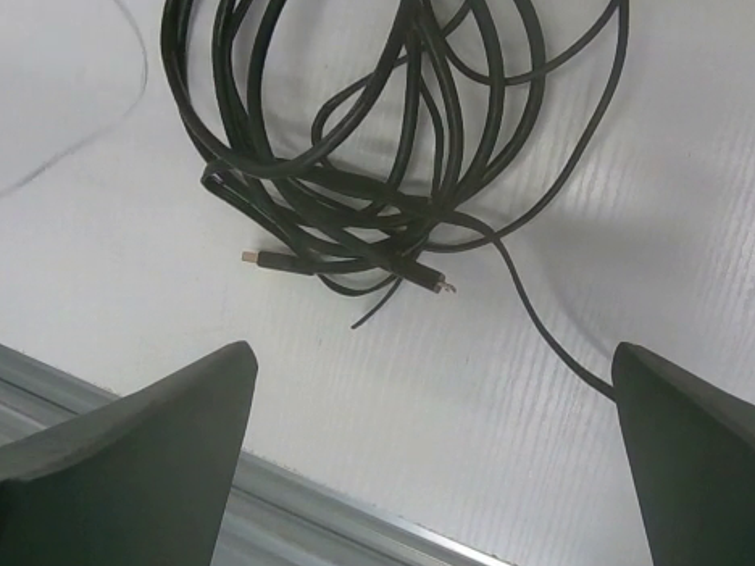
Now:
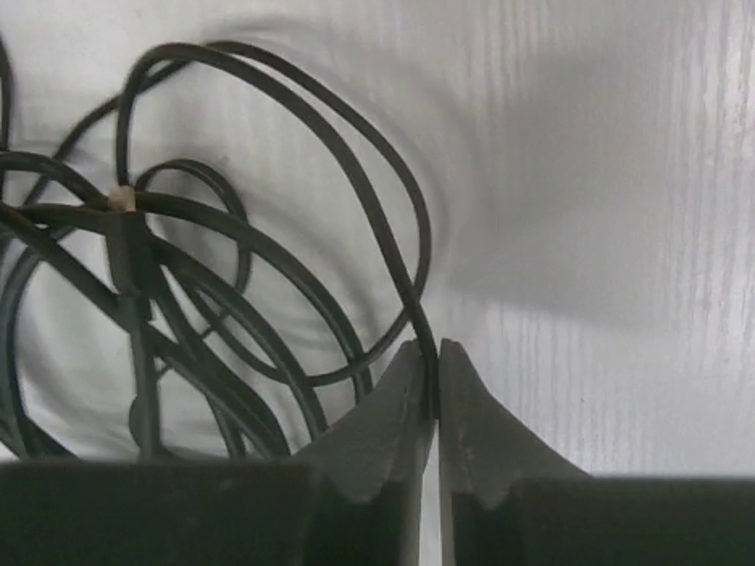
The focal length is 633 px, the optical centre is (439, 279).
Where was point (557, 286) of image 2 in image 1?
[701, 56]
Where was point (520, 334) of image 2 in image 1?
[661, 92]
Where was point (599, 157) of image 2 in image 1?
out of view
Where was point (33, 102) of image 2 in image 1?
out of view
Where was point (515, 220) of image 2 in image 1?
out of view
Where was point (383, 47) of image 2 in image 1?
out of view
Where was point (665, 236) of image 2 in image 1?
out of view
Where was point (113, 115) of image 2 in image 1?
out of view
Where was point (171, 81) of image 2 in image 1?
out of view
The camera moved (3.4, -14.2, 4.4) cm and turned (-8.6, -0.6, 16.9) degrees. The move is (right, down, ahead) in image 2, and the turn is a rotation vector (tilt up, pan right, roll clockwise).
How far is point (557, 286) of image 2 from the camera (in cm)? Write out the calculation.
In image 1: (701, 56)
Lens distortion: small
With the camera's turn undone = (701, 56) rotated by (8.6, 0.6, -16.9) degrees = (632, -133)
Shift in y = -133 − 286 = -419 px
Pixels from centre = -133 − 279 = -412 px
Depth = (focal length × move down − pixels from centre × move ahead) ÷ shift = (633 × (-14.2) − (-412) × 4.4) ÷ (-419) = (-8988.6 − (-1812.8)) ÷ (-419) = -7175.8 ÷ (-419) = 17.1 cm
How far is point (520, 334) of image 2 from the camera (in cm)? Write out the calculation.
In image 1: (661, 92)
Lens distortion: small
With the camera's turn undone = (661, 92) rotated by (8.6, 0.6, -16.9) degrees = (600, -80)
Shift in y = -80 − 334 = -414 px
Pixels from centre = -80 − 279 = -359 px
Depth = (focal length × move down − pixels from centre × move ahead) ÷ shift = (633 × (-14.2) − (-359) × 4.4) ÷ (-414) = (-8988.6 − (-1579.6)) ÷ (-414) = -7409 ÷ (-414) = 17.9 cm
